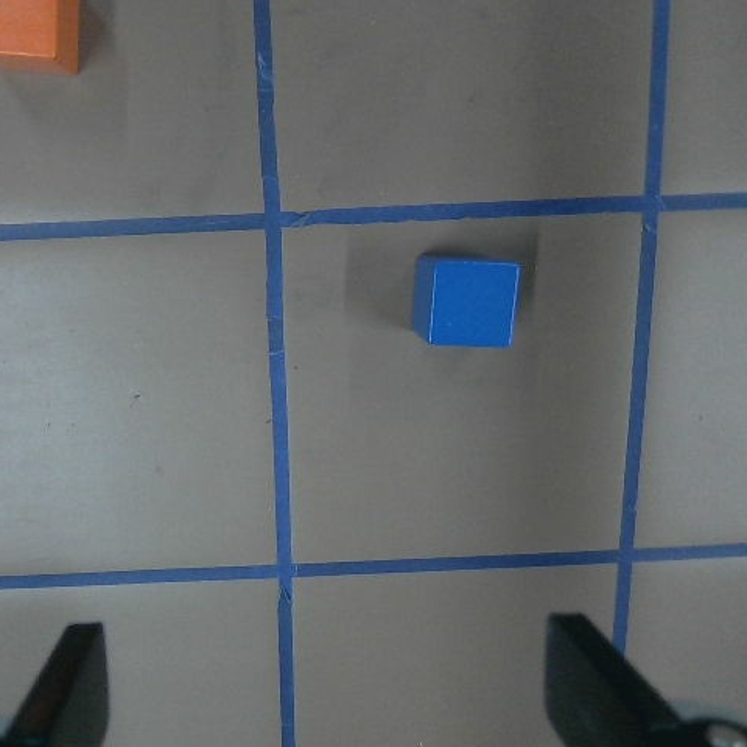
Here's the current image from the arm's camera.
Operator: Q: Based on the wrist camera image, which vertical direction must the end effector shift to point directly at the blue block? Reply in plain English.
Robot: Go up.
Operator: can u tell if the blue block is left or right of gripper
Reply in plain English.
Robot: It's right for the blue block.
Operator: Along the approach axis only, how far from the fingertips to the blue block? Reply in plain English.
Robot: The blue block: 26.1 centimetres.
